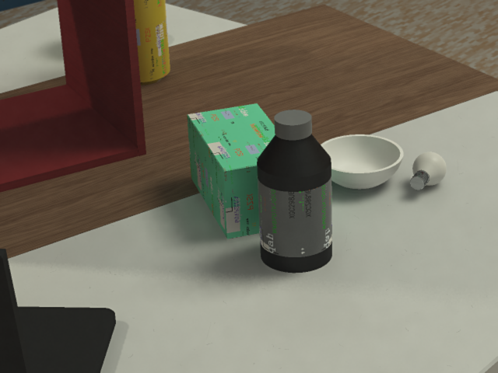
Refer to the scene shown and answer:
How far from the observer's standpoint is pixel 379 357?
97.2 cm

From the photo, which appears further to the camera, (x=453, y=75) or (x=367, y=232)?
(x=453, y=75)

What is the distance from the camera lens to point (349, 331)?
100.5cm

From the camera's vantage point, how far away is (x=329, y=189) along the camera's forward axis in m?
1.069

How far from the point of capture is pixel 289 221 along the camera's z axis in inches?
41.80

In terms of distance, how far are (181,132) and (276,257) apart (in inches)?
11.38

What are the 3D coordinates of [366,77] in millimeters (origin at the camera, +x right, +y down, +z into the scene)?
(128, -120, 1441)

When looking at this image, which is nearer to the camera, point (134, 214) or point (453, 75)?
point (134, 214)

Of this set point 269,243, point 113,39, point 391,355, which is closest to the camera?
point 391,355

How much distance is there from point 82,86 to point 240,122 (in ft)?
0.868

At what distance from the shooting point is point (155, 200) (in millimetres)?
1205

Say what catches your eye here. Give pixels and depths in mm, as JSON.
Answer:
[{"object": "bowl", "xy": [362, 160], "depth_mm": 1245}, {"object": "bulb", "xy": [427, 170], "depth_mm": 1190}]

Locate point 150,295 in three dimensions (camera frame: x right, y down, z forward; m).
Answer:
(-0.079, 0.088, 1.061)

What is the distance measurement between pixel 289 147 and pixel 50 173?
0.300 metres

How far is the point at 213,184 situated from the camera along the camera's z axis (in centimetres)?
115.1

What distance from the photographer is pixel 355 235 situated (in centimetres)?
113.4

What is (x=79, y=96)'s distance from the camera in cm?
140.2

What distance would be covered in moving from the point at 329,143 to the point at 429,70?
0.261m
